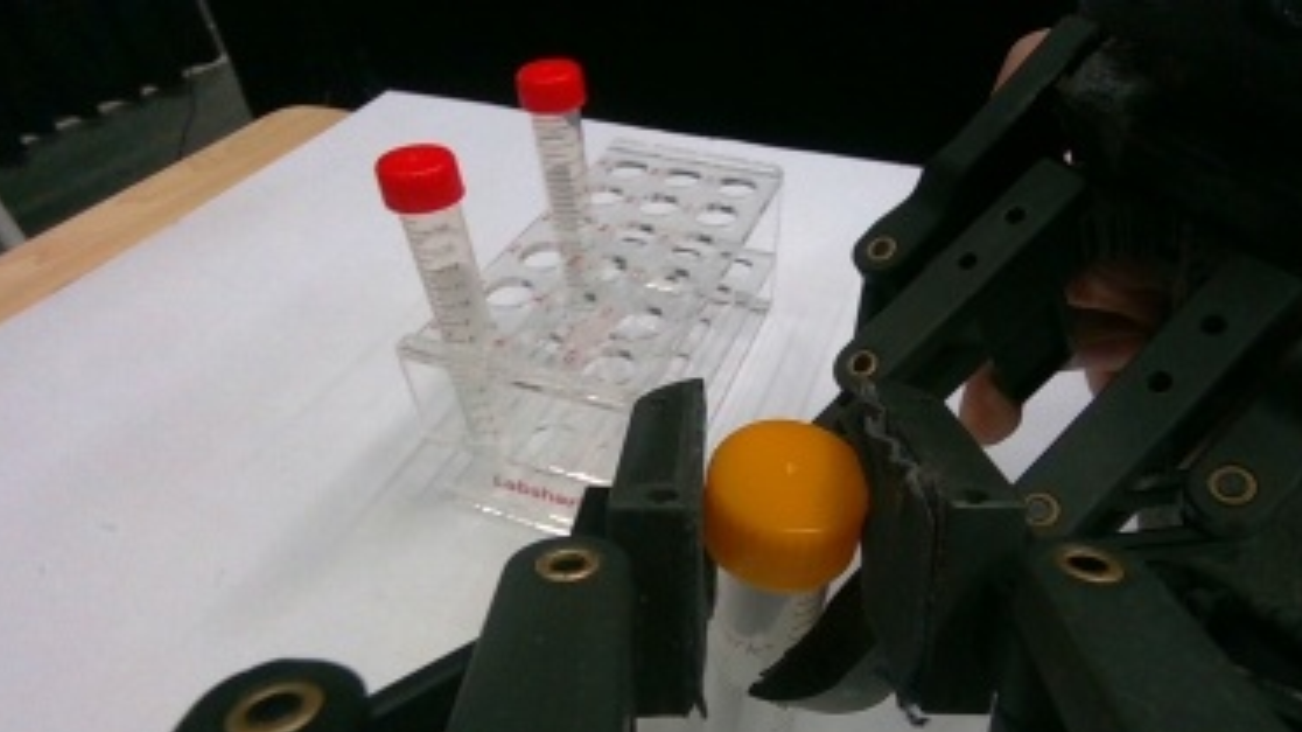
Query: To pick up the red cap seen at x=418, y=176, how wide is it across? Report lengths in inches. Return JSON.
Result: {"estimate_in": 0.8}
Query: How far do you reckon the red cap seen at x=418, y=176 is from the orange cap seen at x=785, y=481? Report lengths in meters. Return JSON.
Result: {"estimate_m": 0.151}
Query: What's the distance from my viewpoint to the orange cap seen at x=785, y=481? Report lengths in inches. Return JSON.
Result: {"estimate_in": 3.5}
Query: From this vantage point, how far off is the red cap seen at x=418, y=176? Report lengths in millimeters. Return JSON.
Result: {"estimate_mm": 194}
